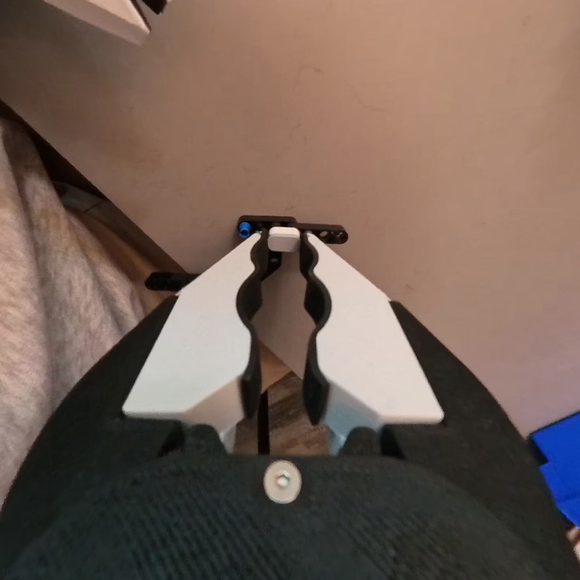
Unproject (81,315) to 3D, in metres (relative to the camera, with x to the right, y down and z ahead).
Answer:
(-0.117, 0.013, 0.176)

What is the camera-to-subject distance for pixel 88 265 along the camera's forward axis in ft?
0.606

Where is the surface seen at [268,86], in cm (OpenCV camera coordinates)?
(-1.0, -9.1, 13.1)

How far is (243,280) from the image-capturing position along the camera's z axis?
10.0 cm

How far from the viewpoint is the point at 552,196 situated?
0.565ft

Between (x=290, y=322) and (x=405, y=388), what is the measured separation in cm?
13.8

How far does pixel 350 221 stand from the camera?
17.1 cm

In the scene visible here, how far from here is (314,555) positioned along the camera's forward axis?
0.046m

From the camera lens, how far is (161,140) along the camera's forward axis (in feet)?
0.458

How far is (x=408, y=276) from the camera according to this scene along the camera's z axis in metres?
0.195

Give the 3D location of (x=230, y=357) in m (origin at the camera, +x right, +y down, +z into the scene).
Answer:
(-0.014, 0.015, 0.077)

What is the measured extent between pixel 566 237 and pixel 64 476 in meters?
0.250

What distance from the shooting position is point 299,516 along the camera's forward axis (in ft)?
0.162

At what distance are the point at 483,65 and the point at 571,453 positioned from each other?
11.95 inches

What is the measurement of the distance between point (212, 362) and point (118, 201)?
12.1cm

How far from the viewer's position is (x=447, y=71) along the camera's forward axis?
0.439 ft

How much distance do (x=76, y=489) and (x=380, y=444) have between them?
0.055 metres

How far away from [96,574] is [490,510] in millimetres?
58
